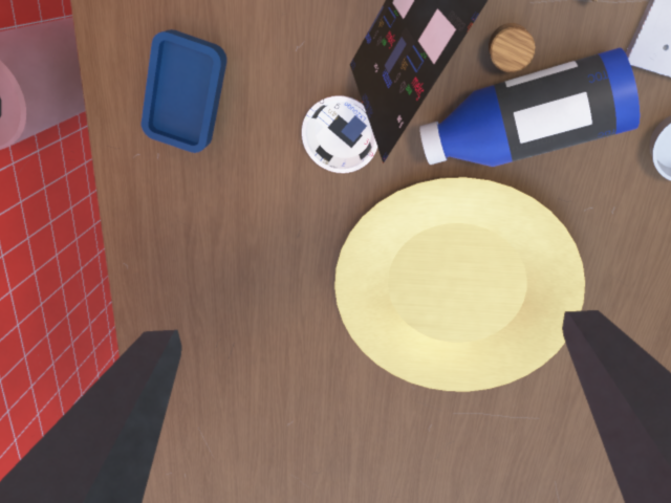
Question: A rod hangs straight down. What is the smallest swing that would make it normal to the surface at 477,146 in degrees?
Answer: 30

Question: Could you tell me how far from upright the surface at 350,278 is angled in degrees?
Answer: 73

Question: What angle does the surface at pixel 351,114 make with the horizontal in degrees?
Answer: 0

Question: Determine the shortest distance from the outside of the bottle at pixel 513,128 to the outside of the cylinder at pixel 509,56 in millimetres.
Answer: 4

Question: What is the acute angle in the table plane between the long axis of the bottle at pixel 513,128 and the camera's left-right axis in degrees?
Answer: 20

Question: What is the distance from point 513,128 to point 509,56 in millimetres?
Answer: 54

